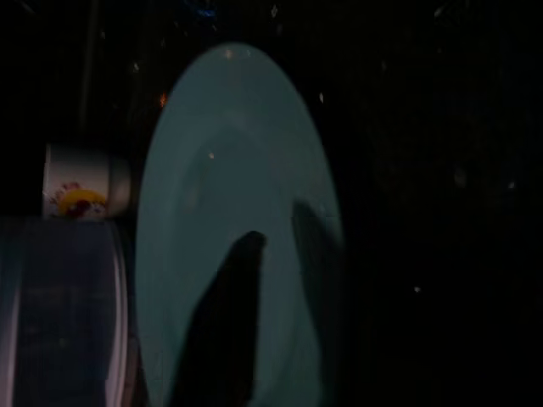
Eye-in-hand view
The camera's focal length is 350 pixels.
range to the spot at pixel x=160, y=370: 0.219 m.
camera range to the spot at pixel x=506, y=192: 0.078 m.
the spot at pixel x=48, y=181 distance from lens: 0.350 m.
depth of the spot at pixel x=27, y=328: 0.293 m.
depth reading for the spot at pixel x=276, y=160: 0.136 m.
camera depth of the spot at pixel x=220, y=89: 0.177 m.
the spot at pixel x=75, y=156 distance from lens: 0.371 m.
